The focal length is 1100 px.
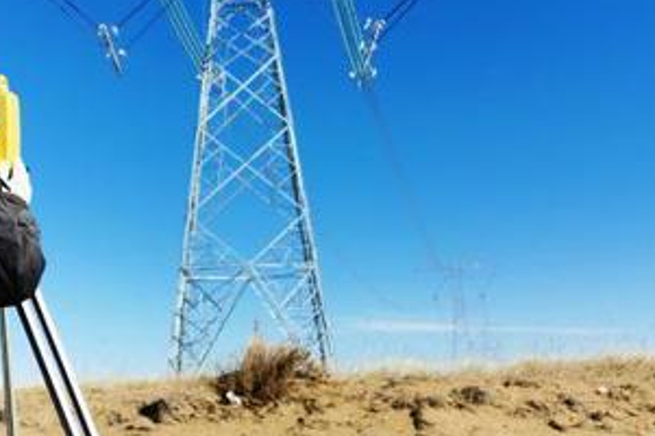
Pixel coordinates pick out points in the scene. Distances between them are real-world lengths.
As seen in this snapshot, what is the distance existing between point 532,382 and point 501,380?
0.40 meters

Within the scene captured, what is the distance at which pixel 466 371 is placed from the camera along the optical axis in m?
15.9

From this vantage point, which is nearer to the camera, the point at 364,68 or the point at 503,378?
the point at 503,378

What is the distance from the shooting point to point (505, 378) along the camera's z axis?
15.3 metres

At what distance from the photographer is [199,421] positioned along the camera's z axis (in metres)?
13.7

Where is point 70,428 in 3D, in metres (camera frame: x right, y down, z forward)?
(-0.86, 0.71, 3.68)

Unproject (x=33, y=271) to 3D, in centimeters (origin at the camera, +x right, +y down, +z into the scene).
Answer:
(-79, 15, 293)

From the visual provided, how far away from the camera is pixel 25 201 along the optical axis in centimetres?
305

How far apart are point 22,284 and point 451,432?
11.0 metres

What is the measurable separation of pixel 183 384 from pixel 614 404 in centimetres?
555

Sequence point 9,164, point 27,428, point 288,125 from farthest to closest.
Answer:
point 288,125, point 27,428, point 9,164

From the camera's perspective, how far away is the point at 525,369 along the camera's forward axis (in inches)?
625

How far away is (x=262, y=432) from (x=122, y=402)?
6.53 ft

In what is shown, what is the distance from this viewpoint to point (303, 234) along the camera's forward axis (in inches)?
799

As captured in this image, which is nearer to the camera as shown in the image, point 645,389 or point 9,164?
point 9,164

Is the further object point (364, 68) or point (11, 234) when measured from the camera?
point (364, 68)

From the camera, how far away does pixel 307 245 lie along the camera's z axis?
2025 cm

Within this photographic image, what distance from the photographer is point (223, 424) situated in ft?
44.8

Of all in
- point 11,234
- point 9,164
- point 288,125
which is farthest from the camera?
point 288,125

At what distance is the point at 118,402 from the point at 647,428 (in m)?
6.50

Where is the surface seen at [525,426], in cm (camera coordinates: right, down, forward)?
(234, 247, 1371)

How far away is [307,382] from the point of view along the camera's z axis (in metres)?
14.7

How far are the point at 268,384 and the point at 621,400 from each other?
4.44 metres
